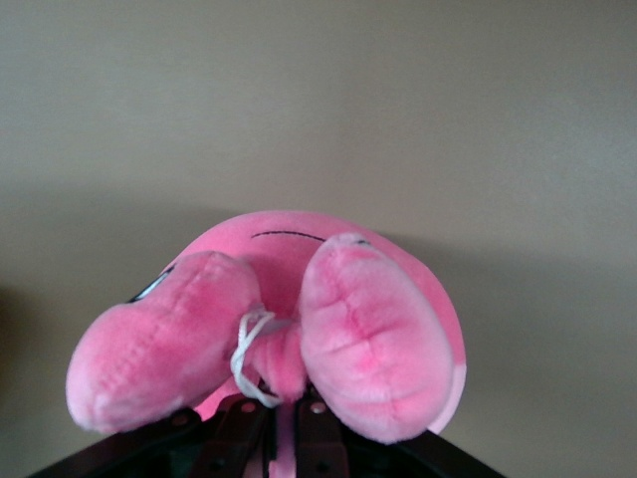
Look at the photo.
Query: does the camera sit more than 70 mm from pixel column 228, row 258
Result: Yes.
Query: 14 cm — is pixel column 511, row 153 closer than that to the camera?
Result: No.
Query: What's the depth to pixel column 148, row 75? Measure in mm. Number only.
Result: 308
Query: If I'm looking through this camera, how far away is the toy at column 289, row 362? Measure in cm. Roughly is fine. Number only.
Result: 11
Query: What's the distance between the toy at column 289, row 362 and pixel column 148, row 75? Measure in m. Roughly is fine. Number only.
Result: 0.29
